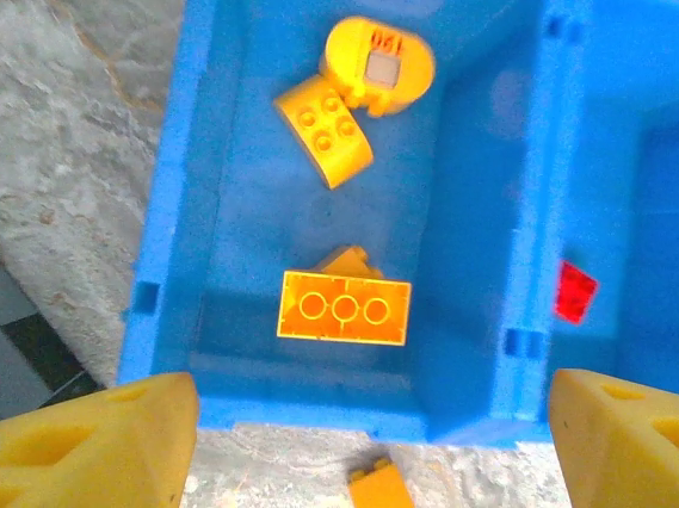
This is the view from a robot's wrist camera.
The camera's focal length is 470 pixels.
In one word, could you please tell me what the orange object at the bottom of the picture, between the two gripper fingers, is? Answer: Brick
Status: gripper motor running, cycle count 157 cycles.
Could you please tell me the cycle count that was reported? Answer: 157 cycles
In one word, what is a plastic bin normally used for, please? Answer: Storage
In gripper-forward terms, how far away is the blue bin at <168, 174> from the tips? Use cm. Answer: About 8.7 cm.
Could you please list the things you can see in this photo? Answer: There are two blue bins, several yellow and orange toy bricks, a red piece, a stone-like floor and yellow gripper fingers.
